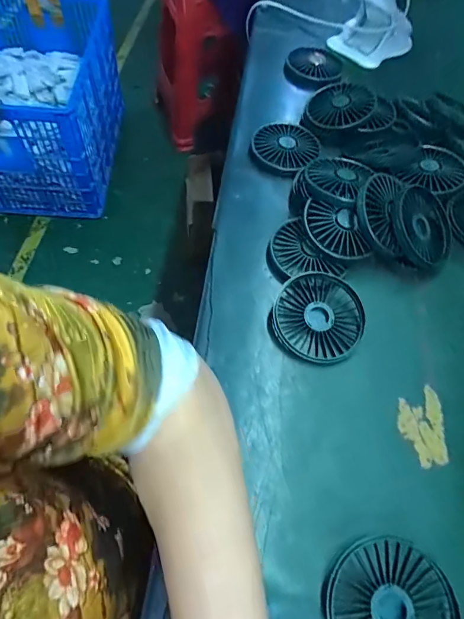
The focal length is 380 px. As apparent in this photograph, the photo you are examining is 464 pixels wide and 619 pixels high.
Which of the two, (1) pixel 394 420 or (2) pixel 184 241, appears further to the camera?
(2) pixel 184 241

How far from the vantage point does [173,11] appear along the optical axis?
1423 mm

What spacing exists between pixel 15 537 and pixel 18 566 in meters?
0.012

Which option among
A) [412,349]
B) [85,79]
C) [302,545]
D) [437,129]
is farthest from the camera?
[85,79]

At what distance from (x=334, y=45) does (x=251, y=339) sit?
548 mm

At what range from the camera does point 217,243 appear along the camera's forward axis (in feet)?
1.345

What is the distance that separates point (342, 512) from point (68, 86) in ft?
4.464

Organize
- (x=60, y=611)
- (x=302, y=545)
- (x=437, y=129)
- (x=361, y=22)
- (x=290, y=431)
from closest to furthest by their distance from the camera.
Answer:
1. (x=60, y=611)
2. (x=302, y=545)
3. (x=290, y=431)
4. (x=437, y=129)
5. (x=361, y=22)

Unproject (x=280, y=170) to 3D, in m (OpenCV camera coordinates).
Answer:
(0.059, -0.170, 0.465)

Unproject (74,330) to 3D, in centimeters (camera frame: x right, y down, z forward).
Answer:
(-8.2, 1.1, 19.8)

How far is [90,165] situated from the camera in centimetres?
115.4

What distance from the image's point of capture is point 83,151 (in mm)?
1087

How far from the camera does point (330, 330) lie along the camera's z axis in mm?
362

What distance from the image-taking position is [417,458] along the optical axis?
31.8cm

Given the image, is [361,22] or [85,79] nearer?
[361,22]

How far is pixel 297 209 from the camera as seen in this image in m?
0.424

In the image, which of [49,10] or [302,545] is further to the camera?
[49,10]

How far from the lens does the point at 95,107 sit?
121.7 cm

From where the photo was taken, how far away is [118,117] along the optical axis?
1.643 m

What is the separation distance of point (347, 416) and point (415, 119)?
1.367 feet

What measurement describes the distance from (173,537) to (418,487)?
20.8cm

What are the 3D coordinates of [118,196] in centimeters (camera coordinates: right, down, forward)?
(-38.3, -38.1, 128.1)

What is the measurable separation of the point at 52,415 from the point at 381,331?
11.78 inches
